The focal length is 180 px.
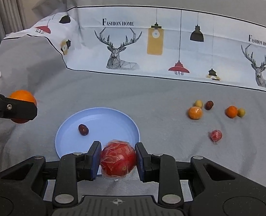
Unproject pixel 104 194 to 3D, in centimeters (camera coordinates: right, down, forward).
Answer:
(-5.4, 17.3, 33.2)

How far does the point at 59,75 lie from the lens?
1.983 ft

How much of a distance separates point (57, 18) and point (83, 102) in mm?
449

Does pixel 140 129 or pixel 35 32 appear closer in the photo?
pixel 140 129

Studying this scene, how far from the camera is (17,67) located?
424mm

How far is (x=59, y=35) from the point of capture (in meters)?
0.61

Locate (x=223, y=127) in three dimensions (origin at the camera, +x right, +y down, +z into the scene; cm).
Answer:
(25.8, 5.4, 46.7)

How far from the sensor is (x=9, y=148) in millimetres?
381

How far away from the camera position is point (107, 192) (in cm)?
33.4

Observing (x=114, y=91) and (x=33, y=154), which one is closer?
(x=33, y=154)

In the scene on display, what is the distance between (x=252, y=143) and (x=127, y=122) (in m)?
0.35

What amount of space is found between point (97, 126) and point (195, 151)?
256 mm

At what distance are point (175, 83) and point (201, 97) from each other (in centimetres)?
10.5

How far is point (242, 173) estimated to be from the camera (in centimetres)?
35.1

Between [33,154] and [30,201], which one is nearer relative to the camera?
[30,201]

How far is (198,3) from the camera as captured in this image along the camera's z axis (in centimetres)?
59.7

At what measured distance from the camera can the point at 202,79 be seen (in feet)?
2.06
